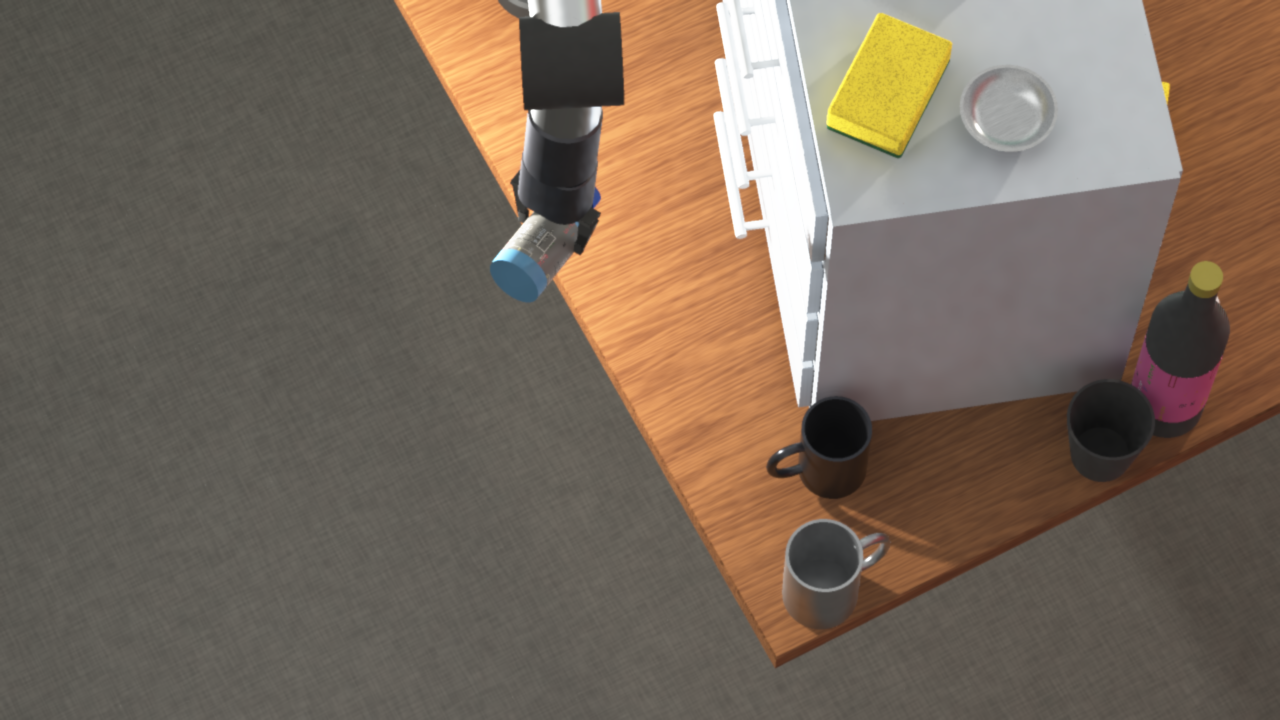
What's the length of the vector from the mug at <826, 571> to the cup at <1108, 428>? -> 0.32 m
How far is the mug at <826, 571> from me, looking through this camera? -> 3.52 m
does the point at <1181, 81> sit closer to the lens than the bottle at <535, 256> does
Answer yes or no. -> no
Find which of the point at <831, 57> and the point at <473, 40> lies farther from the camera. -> the point at <473, 40>
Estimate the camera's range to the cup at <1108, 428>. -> 3.58 m
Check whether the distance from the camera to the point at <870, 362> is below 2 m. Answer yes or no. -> no
